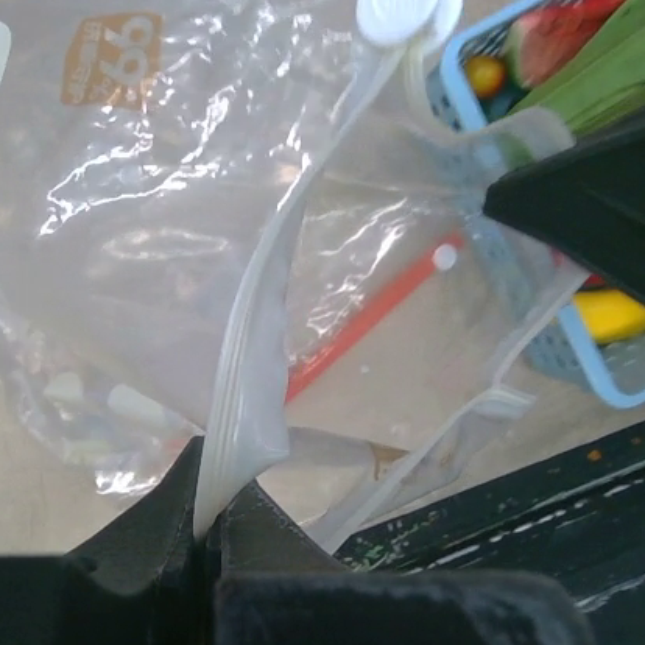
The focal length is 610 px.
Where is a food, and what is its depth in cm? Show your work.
Position in the image: (483, 70)
Edges: (485, 55), (485, 98)
Size in the image = 98 - 55 = 43 px
Actual size: about 2.2 cm
Depth = focal length * actual size / size in the image = 610 * 2.2 / 43 = 31.2 cm
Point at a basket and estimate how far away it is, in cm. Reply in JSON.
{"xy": [630, 371], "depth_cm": 33.4}
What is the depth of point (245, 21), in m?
0.35
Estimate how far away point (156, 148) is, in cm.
34.7
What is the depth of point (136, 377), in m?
0.35
